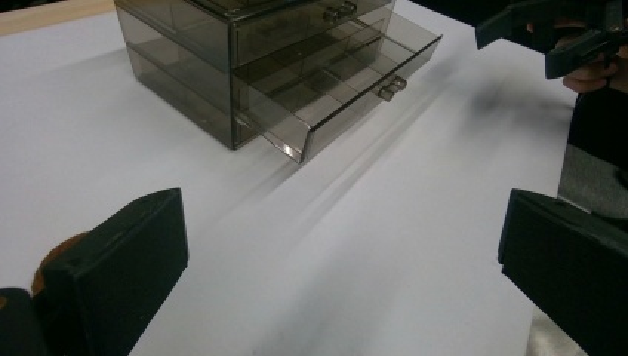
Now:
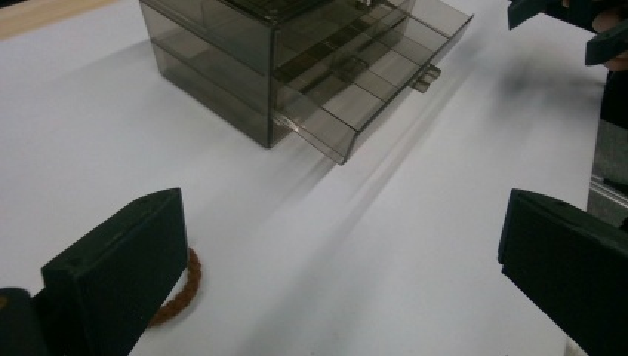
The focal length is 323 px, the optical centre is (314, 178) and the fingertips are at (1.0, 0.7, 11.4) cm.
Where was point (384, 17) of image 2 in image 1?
[355, 33]
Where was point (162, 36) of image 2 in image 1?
[138, 41]
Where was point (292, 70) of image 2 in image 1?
[256, 72]
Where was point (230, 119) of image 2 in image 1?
[199, 122]
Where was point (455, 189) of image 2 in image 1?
[420, 197]
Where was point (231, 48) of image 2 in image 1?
[197, 48]
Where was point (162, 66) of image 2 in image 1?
[137, 70]
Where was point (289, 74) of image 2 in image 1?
[253, 76]
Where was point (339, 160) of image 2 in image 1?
[298, 159]
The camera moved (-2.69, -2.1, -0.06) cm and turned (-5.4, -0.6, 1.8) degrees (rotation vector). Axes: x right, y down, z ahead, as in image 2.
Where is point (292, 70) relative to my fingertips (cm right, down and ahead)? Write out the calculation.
In image 1: (256, 72)
Lens distortion: small
Corrected for the turn = (256, 72) rotated by (5.4, 0.6, -1.8) degrees = (254, 39)
Shift in x = 254 - 292 = -38 px
Pixels from centre = 254 - 314 = -60 px
Depth = (focal length * move right - pixels from centre * move ahead) / shift = (323 * (-2.69) - (-60) * (-0.06)) / (-38) = (-868.87 - 3.6) / (-38) = -872.47 / (-38) = 23.0 cm
Right of the camera = (x - centre x) * depth / focal length = (292 - 314) * 23.0 / 323 = -1.6 cm
Down from the camera = (y - centre y) * depth / focal length = (70 - 178) * 23.0 / 323 = -7.7 cm
Offset = (right, down, depth) - fingertips = (-1.6, -7.7, 23.0) - (1.0, 0.7, 11.4) = (-2.6, -8.4, 11.6) cm
Would the fingertips close on that exact spot? no
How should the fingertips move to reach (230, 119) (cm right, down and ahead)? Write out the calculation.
In image 1: (199, 122)
Lens distortion: small
Corrected for the turn = (199, 122) rotated by (5.4, 0.6, -1.8) degrees = (198, 94)
Shift in x = 198 - 230 = -32 px
Pixels from centre = 198 - 314 = -116 px
Depth = (focal length * move right - pixels from centre * move ahead) / shift = (323 * (-2.69) - (-116) * (-0.06)) / (-32) = (-868.87 - 6.96) / (-32) = -875.83 / (-32) = 27.4 cm
Right of the camera = (x - centre x) * depth / focal length = (230 - 314) * 27.4 / 323 = -7.1 cm
Down from the camera = (y - centre y) * depth / focal length = (119 - 178) * 27.4 / 323 = -5.0 cm
Offset = (right, down, depth) - fingertips = (-7.1, -5.0, 27.4) - (1.0, 0.7, 11.4) = (-8.1, -5.7, 16.0) cm
Would the fingertips close on that exact spot? no
